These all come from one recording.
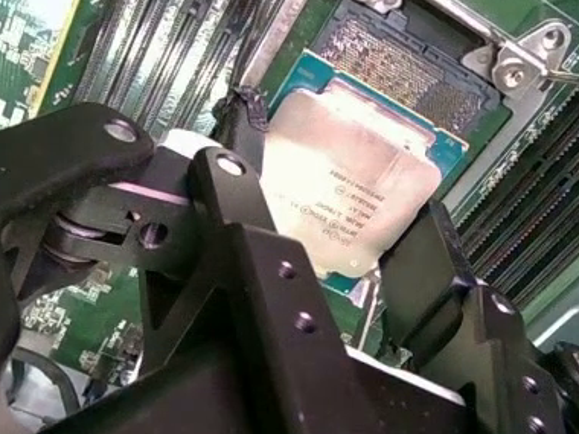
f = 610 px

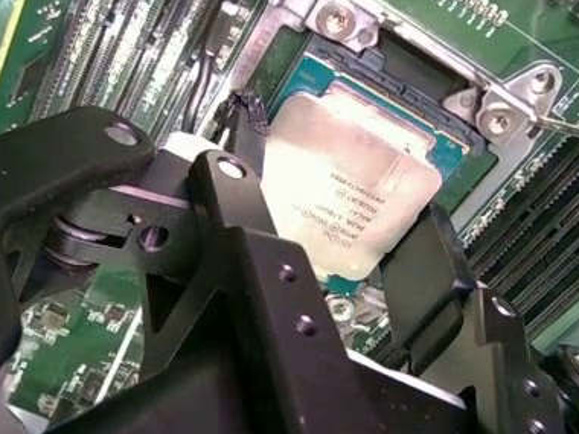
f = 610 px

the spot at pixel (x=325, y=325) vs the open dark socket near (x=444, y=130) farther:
open dark socket near (x=444, y=130)
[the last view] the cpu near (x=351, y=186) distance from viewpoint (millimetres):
142
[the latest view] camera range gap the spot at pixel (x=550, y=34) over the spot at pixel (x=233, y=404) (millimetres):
72
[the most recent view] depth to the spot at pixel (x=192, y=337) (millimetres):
91
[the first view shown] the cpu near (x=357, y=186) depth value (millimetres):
142
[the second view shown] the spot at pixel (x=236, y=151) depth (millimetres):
122
